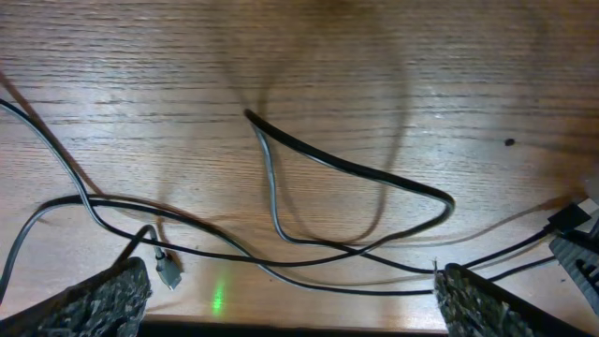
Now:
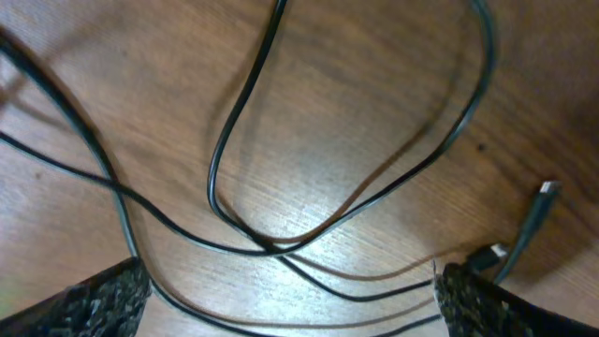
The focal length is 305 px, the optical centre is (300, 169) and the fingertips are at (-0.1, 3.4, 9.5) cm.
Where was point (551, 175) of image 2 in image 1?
out of view
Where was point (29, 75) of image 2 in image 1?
[161, 215]
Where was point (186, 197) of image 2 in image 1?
[275, 237]
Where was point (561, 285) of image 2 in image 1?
out of view
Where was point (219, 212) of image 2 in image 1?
[293, 241]
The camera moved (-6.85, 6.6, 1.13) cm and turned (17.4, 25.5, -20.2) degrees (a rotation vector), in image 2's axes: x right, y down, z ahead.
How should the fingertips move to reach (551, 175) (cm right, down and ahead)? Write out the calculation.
Same point in image 1: out of view, so can't triangulate
Depth by eye ≈ 16.2 cm
Right of the camera ≈ 13.5 cm
Down from the camera ≈ 0.3 cm
Offset = (right, down, depth) - fingertips = (13.5, 0.3, 16.2) - (-0.1, 3.4, 9.5) = (13.6, -3.1, 6.7) cm
Would closing now pinch that exact spot? no
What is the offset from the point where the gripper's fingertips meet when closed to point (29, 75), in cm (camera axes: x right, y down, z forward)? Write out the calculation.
Same point in image 1: (161, 215)
Lens distortion: small
Corrected for the turn = (161, 215) rotated by (-17.4, -25.5, 20.2) degrees = (-125, 247)
Parallax in y = 247 - 75 = 172 px
Pixels from centre = 247 - 169 = 78 px
Depth = (focal length * move down - pixels from centre * move ahead) / parallax = (305 * 6.6 - 78 * 1.13) / 172 = (2013 - 88.14) / 172 = 1924.86 / 172 = 11.2 cm
Right of the camera ≈ -10.1 cm
Down from the camera ≈ -3.5 cm
Offset = (right, down, depth) - fingertips = (-10.1, -3.5, 11.2) - (-0.1, 3.4, 9.5) = (-10.0, -6.9, 1.7) cm
Would closing now pinch that exact spot? no
